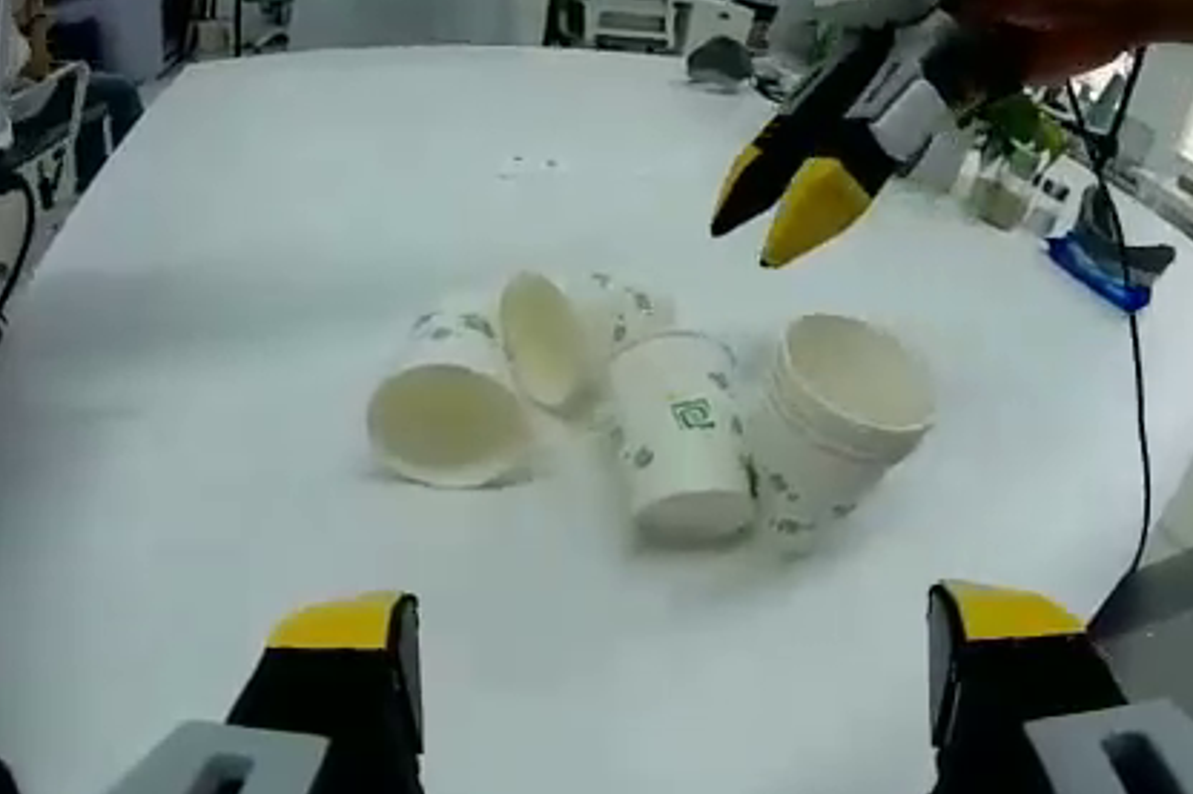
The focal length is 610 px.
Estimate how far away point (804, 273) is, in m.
0.525
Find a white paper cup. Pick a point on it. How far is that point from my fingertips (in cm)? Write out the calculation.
Where the fingertips would meet: at (657, 550), depth ≈ 12.4 cm
White paper cup: at (569, 328), depth ≈ 30.3 cm
Ahead = object depth - fingertip depth = 30.3 - 12.4 = 17.9 cm
Right of the fingertips ≈ -4.8 cm
Down from the fingertips ≈ -4.5 cm
Distance = √(ahead² + right² + down²) = √(17.9² + (-4.8)² + (-4.5)²) = 19.1 cm
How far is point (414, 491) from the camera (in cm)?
26.4
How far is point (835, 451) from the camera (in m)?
0.227
